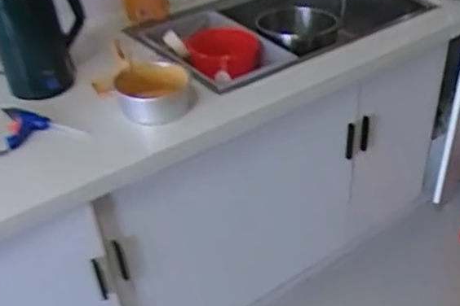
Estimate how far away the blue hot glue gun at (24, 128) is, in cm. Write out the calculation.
Opposite edges: (7, 148), (50, 119)
True size ≈ 10.8 cm
Size in pixels = √((50 − 7)² + (148 − 119)²) = 52 px
Focal length ≈ 610 px
Depth = focal length × true size ÷ size in pixels = 610 × 10.8 ÷ 52 = 126.7 cm
